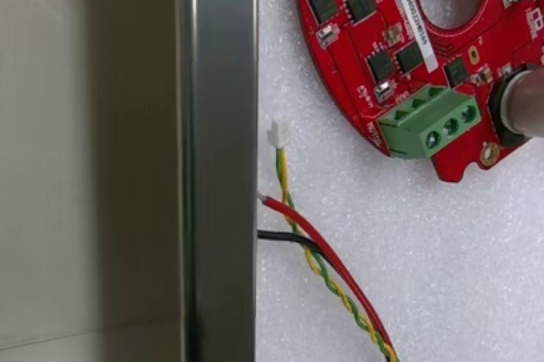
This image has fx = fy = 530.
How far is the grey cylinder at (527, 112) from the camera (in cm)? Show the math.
Real size ≈ 1.8 cm
Endpoints: (527, 71), (527, 136)
Size in pixels = 136 - 71 = 65 px
Distance = focal length * real size / size in pixels = 530 * 1.8 / 65 = 14.7 cm
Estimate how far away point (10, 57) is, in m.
0.102
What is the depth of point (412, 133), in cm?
13.1
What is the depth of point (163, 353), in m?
0.131
